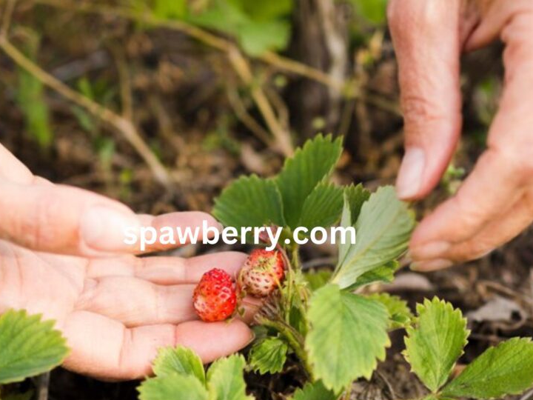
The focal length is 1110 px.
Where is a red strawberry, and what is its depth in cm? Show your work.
Position in the image: (215, 296)
Edge pixels: (210, 321), (220, 270)
Span in pixels = √((220 − 210)² + (321 − 270)²) = 52 px
Real span ≈ 1.8 cm
Distance = focal length × real span ÷ span in pixels = 1110 × 1.8 ÷ 52 = 38.4 cm
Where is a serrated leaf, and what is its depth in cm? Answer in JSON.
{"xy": [11, 347], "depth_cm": 36.2}
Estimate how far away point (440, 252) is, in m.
0.363
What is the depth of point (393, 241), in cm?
36.8
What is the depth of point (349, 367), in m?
0.346
